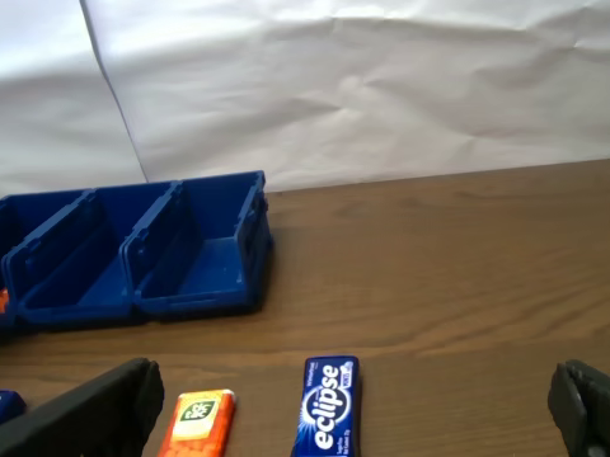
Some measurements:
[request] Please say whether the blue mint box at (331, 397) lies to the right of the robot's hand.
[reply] no
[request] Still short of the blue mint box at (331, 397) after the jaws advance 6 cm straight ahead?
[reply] yes
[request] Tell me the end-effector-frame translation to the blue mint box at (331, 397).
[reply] left: 2.2 cm / down: 14.7 cm / forward: 11.1 cm
